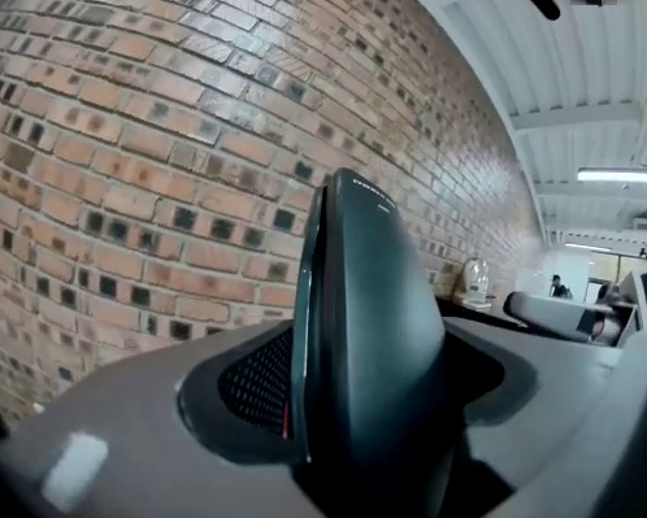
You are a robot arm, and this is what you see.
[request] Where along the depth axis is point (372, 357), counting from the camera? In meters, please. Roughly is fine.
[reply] 0.07 m.
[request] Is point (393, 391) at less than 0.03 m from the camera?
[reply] No.
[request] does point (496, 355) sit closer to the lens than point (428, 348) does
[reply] Yes.
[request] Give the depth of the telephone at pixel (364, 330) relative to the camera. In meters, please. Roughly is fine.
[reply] 0.07 m.
